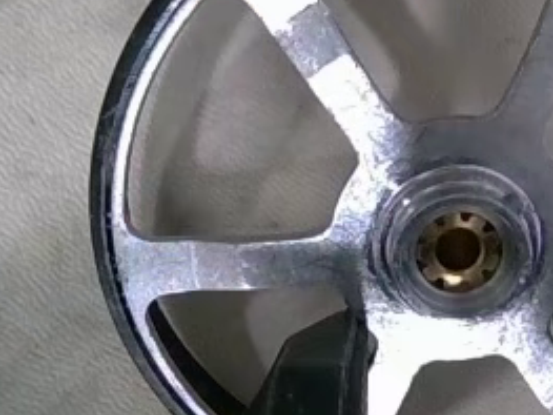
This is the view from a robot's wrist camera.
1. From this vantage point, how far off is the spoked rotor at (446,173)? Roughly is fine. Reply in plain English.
The distance from the camera to the spoked rotor at (446,173) comes out to 9cm.
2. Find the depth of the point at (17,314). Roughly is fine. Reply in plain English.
The point at (17,314) is at a depth of 11cm.
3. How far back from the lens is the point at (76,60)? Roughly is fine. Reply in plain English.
From the lens, the point at (76,60) is about 12cm away.
